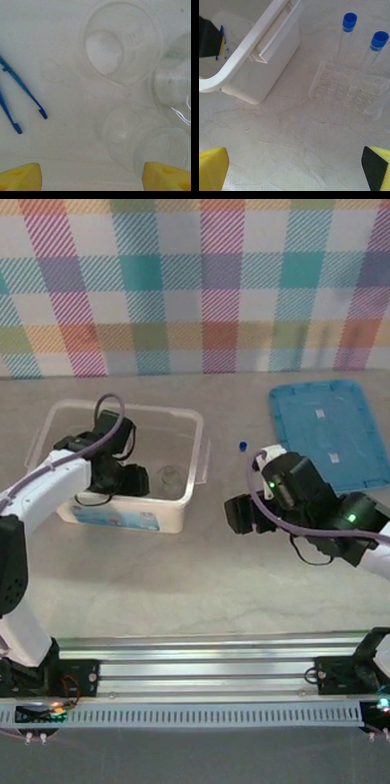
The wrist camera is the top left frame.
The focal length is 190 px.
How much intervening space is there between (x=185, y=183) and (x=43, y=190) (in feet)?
0.46

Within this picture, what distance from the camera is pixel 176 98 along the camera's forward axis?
179 mm

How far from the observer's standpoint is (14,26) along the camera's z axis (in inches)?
5.86

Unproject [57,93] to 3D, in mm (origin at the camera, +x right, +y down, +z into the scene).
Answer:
(-33, -1, 160)

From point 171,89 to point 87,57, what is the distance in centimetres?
8.6

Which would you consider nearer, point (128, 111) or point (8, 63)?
point (8, 63)

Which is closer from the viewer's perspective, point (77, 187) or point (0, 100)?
point (0, 100)

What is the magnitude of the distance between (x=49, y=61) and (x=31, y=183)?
0.341 ft

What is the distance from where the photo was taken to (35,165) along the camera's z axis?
8.3 centimetres

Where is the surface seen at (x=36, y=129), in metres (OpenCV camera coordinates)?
(-0.052, 0.030, 0.161)

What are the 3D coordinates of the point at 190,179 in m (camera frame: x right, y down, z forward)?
(0.036, 0.032, 0.070)

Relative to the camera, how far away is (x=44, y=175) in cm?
16.7

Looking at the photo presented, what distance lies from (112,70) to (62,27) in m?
0.06

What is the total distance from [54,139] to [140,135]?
8.1 cm

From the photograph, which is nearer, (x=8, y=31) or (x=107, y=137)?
(x=8, y=31)

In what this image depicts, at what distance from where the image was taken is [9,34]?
5.85 inches

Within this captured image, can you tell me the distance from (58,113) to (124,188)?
0.329 ft

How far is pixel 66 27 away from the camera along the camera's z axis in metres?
0.16

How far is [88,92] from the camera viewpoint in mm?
164

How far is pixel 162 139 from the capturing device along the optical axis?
0.597ft

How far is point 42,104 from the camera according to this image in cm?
15.9
